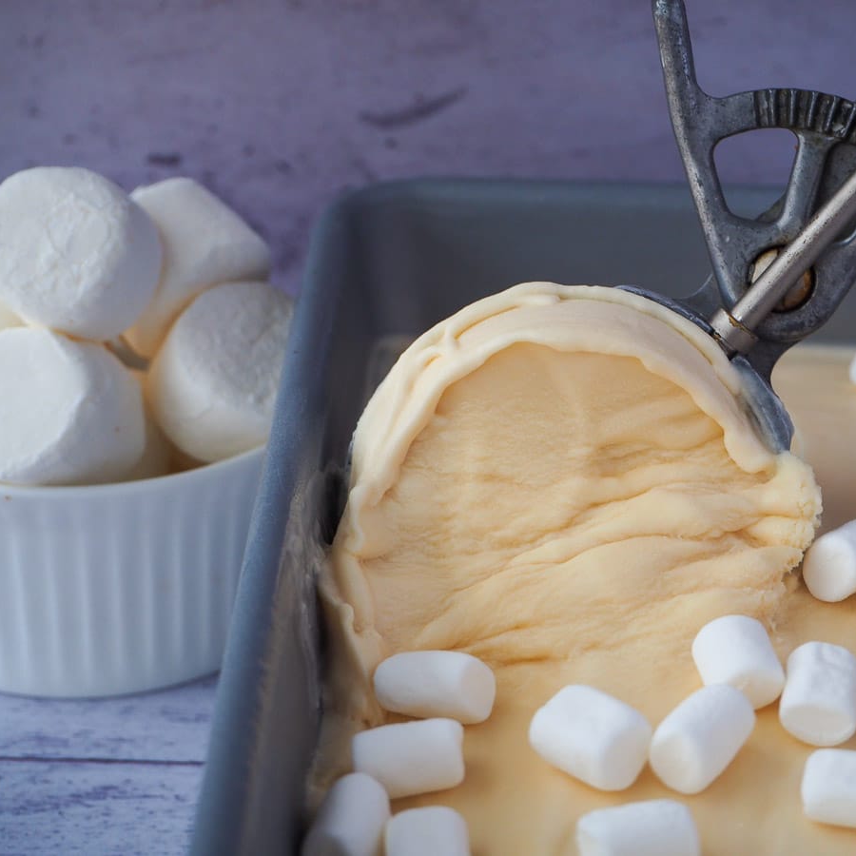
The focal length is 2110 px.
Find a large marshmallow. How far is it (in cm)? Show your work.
Pixel: (221, 371)
Edges: (189, 453), (255, 282)
Span in the image = √((255 − 189)² + (453 − 282)²) = 183 px
Physical span ≈ 2.9 cm
Distance = focal length × physical span / span in the image = 2110 × 2.9 / 183 = 33.4 cm
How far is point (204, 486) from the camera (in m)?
0.321
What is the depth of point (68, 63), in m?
0.385
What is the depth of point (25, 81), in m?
0.386
